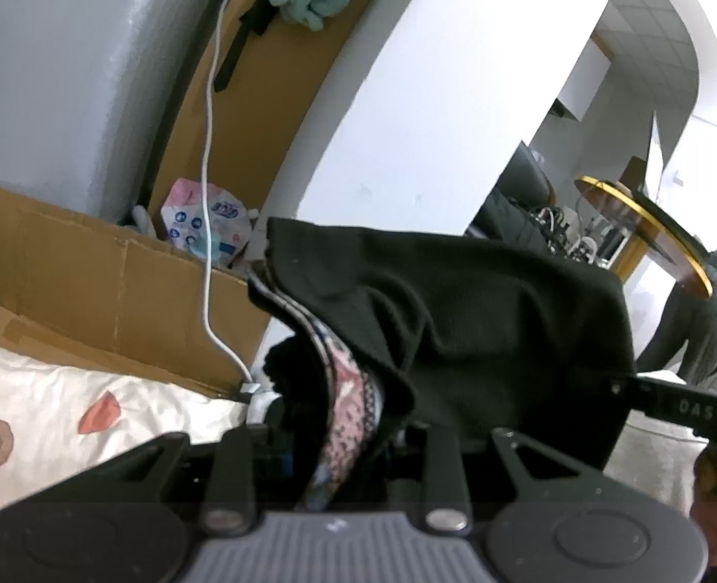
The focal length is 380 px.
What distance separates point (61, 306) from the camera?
460 mm

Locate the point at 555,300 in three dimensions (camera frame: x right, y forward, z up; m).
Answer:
(0.114, 0.199, -0.004)

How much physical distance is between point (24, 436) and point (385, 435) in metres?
0.491

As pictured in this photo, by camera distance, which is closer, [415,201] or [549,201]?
[415,201]

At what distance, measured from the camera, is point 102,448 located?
364 millimetres

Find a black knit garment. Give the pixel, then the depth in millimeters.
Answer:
(483, 327), 171 millimeters

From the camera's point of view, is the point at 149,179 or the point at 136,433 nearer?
the point at 136,433

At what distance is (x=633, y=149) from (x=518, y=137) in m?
2.939

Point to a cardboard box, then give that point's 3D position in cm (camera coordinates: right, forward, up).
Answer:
(84, 276), at (-39.3, 44.4, 3.0)

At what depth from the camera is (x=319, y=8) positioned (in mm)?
492

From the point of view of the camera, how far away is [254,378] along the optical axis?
0.564 m

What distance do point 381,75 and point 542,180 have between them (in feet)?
2.488

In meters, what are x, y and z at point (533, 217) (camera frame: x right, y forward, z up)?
(0.378, 0.751, 0.163)

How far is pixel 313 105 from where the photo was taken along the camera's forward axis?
657 millimetres

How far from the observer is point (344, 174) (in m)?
0.451

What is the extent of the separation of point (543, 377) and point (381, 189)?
1.102 ft

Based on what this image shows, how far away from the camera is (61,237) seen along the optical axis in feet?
1.340

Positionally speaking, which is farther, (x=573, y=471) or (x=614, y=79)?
(x=614, y=79)

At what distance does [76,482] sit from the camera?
5.4 centimetres
